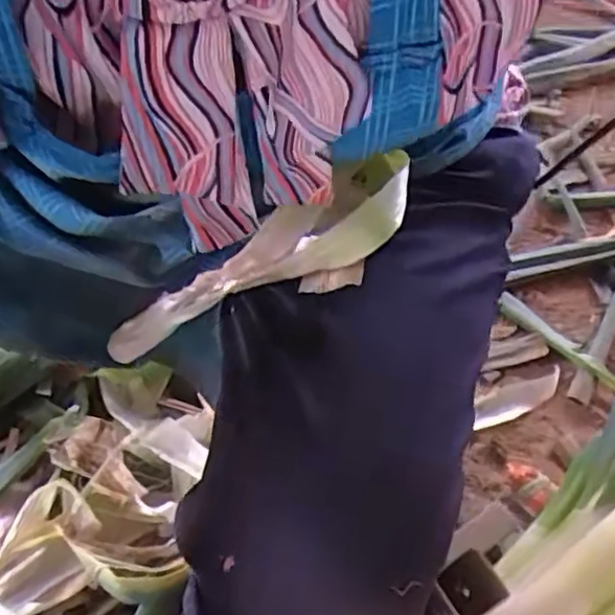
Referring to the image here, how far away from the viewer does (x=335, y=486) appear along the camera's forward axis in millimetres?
281

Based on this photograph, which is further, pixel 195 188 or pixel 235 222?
pixel 235 222

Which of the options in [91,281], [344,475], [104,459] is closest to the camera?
[344,475]

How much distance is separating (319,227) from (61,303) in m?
0.199

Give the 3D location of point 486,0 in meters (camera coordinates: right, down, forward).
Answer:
(0.073, -0.124, 0.274)

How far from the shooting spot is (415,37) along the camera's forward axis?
273 millimetres

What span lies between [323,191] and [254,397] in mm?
108

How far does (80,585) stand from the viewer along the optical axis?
0.587 m

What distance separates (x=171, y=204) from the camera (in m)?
0.376

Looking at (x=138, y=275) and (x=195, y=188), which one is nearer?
(x=195, y=188)

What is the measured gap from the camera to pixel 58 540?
60.5 cm

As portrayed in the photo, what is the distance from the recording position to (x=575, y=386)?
2.626 ft

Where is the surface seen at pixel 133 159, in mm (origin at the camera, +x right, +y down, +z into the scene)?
(-70, -59, 268)

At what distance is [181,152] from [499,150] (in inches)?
8.79

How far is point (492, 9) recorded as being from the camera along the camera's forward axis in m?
0.276

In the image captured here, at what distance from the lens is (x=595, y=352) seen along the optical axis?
812mm

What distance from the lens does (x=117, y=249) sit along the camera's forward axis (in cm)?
40.3

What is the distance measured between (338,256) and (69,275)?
0.214m

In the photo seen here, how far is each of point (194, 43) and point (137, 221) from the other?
151 millimetres

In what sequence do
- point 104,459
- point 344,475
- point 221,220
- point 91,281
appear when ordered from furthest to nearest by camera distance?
point 104,459
point 91,281
point 221,220
point 344,475

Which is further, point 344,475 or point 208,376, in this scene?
point 208,376

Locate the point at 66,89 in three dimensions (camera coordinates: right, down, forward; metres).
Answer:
(-0.098, -0.088, 0.272)

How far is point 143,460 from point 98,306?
212 millimetres
